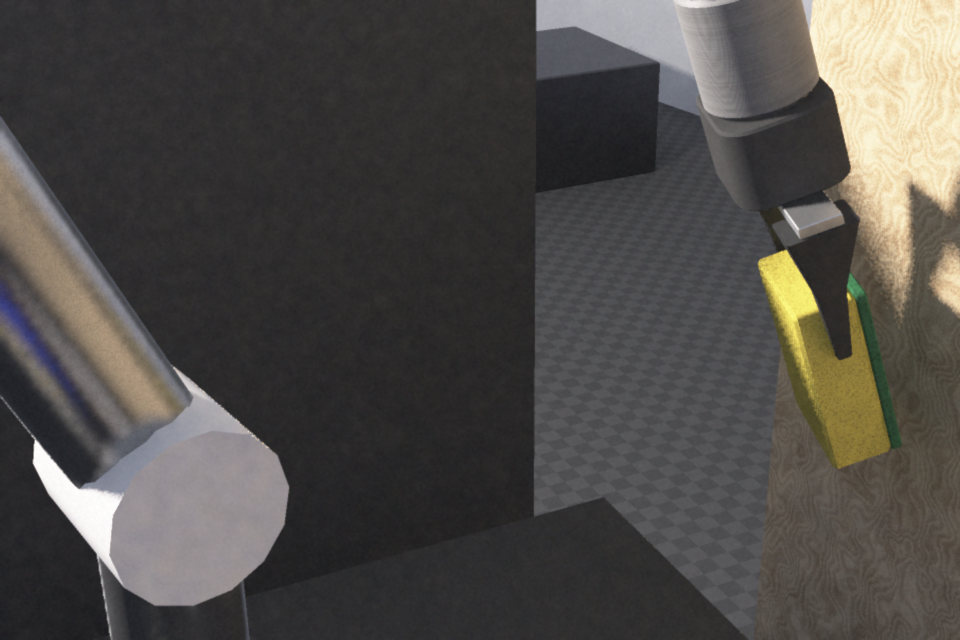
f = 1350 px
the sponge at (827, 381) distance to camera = 69.2 centimetres
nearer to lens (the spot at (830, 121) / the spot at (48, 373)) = the spot at (48, 373)
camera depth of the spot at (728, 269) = 293.6 centimetres
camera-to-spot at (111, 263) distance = 75.6 centimetres
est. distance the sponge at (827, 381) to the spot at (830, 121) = 14.3 centimetres
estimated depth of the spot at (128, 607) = 49.7 centimetres
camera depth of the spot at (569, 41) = 358.9 centimetres
